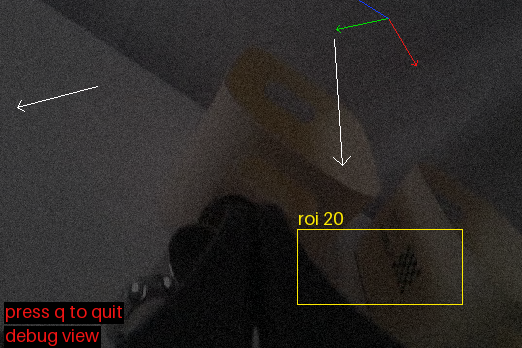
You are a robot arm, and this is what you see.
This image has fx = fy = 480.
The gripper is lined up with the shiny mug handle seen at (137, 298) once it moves 0.068 meters left and 0.136 meters down.
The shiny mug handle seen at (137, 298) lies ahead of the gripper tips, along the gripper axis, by 0.132 meters.
